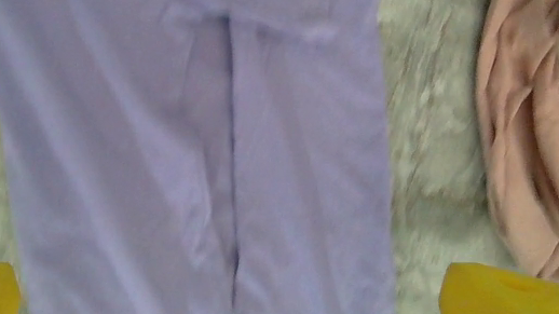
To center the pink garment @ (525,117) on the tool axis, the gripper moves 0.24 m right and 0.06 m down.
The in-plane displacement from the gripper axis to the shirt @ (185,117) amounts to 0.03 m left and 0.03 m down.
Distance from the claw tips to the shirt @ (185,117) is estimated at 0.17 m.
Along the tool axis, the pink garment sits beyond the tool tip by 0.24 m.
